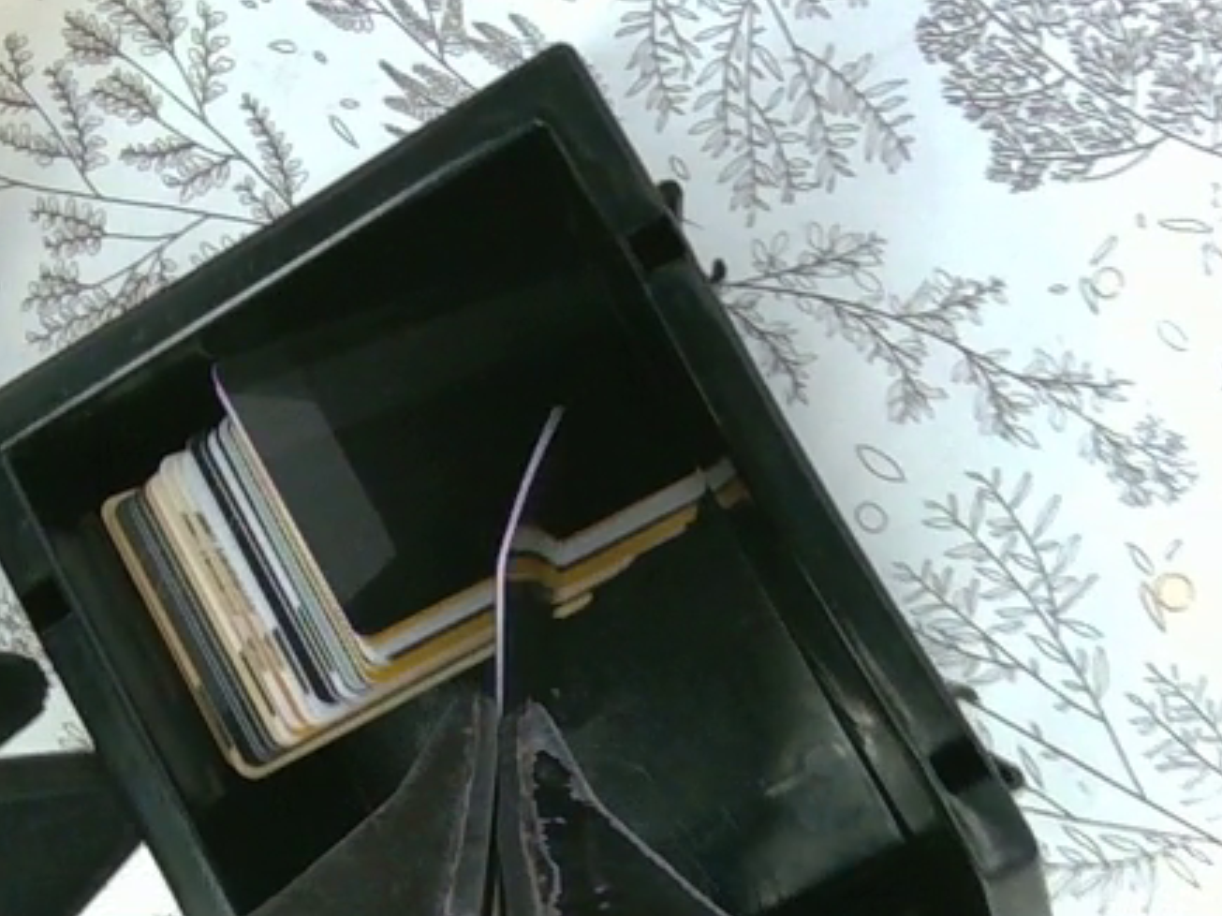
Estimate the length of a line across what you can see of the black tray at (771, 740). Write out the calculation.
Physical size ≈ 11.9 cm
Opposite edges: (159, 861), (817, 477)
Size in pixels = sqrt((817 - 159)^2 + (861 - 477)^2) = 762 px
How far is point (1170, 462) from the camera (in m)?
0.245
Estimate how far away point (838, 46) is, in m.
0.252
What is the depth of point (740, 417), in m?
0.180
